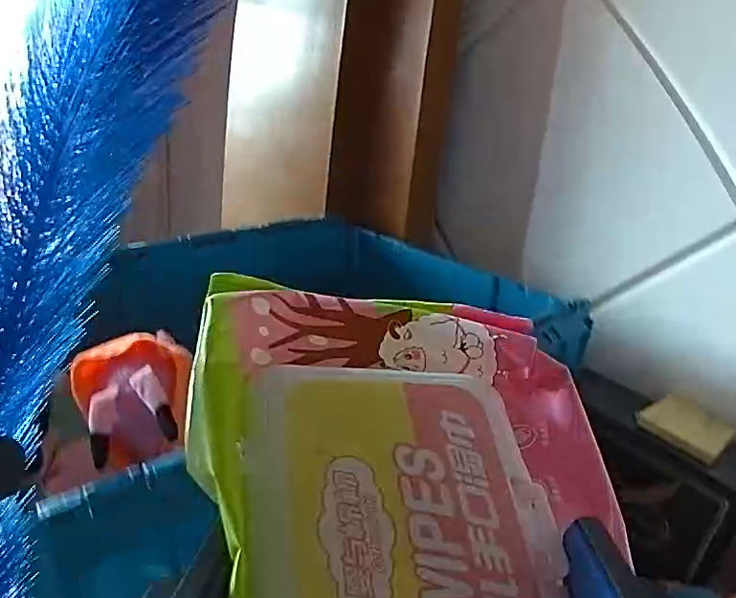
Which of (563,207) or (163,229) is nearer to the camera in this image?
(563,207)

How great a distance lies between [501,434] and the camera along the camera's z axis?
0.128m

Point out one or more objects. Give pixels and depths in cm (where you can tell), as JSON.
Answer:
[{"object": "black box", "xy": [676, 480], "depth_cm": 52.3}, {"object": "brush", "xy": [92, 107]}, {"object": "teal crate", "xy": [312, 260], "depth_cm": 79.1}]

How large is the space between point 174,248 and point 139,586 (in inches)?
17.80

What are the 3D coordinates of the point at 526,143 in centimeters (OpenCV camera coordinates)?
(20.8, -21.1, 74.6)

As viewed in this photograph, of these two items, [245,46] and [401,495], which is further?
[245,46]

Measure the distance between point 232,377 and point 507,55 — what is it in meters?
0.739

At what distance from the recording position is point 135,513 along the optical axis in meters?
0.251

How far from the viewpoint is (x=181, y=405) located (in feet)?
1.384

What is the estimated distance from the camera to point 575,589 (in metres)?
0.099

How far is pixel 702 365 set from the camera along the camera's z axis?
611mm

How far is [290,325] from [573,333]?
0.464 m

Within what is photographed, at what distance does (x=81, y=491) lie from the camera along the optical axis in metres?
0.241

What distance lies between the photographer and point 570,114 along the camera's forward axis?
692mm

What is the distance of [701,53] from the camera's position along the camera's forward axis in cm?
55.4

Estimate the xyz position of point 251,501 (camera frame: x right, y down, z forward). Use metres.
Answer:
(-0.023, 0.038, 0.106)

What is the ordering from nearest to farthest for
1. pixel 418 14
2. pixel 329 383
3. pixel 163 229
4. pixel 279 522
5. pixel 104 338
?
pixel 279 522 < pixel 329 383 < pixel 104 338 < pixel 418 14 < pixel 163 229

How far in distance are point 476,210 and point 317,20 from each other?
362mm
